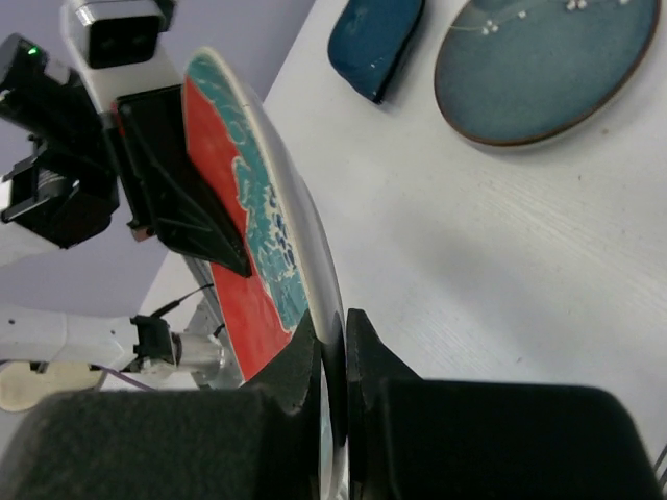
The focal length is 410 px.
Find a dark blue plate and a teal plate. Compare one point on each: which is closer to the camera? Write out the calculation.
Dark blue plate: pixel (374, 42), depth ~ 56.1 cm
Teal plate: pixel (543, 69), depth ~ 41.5 cm
Depths: 41.5 < 56.1
Closer: teal plate
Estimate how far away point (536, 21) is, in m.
0.427
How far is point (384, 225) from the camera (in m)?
0.534
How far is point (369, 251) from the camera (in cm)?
54.2
